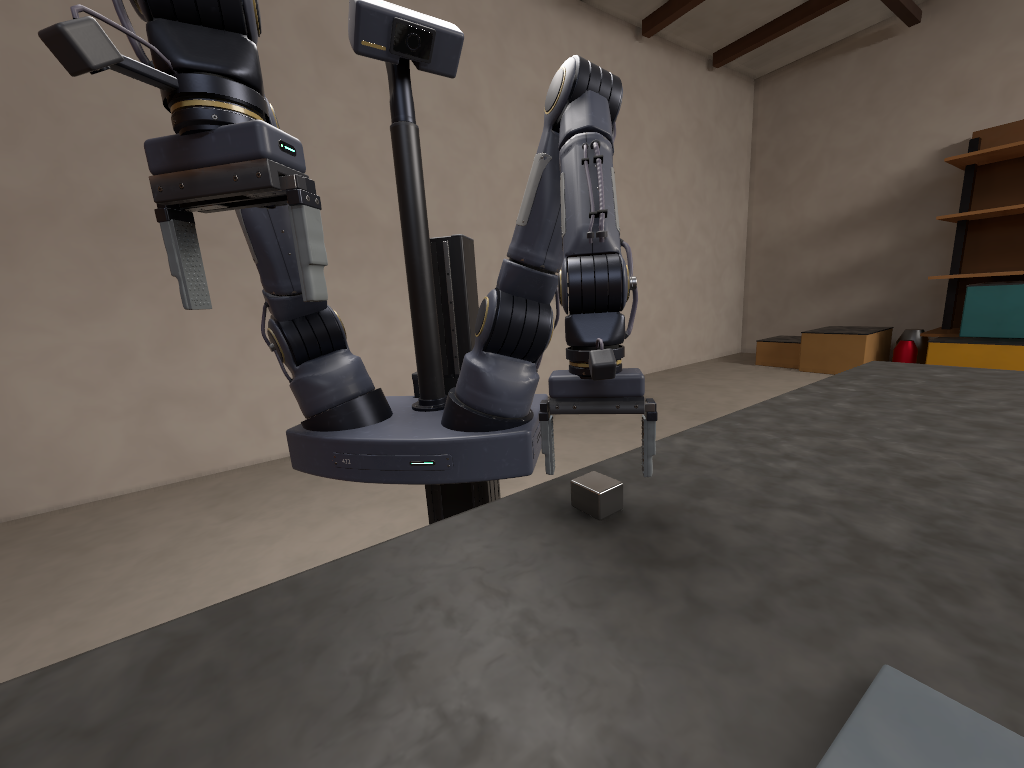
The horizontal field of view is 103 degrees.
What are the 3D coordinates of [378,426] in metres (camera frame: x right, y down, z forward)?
(-0.242, 0.077, 0.740)

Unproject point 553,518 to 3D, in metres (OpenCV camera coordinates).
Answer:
(0.053, 0.170, 0.518)

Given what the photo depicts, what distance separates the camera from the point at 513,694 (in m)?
0.291

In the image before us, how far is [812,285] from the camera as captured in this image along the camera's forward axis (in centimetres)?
591.7

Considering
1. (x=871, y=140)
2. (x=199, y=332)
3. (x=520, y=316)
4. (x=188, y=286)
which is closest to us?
(x=188, y=286)

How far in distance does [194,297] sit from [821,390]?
1260mm

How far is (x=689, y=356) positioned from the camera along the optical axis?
241.38 inches

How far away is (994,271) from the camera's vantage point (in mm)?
4375

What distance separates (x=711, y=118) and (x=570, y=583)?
23.210ft

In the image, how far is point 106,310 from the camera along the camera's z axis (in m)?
2.598

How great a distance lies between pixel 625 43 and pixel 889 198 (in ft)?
12.392

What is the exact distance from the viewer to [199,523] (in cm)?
230.6

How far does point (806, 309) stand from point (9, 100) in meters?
8.075

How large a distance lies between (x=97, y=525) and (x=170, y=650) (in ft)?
9.728

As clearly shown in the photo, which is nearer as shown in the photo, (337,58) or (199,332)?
(199,332)

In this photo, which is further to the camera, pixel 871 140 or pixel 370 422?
pixel 871 140

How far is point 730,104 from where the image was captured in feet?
19.218

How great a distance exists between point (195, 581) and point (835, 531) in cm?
231.6

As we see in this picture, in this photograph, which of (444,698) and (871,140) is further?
(871,140)

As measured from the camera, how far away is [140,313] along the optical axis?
2.689m

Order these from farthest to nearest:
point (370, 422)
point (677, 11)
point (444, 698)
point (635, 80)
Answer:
point (635, 80), point (677, 11), point (370, 422), point (444, 698)

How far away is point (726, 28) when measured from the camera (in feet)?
15.903

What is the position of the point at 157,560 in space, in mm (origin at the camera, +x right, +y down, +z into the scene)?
(-1711, 852, 1974)
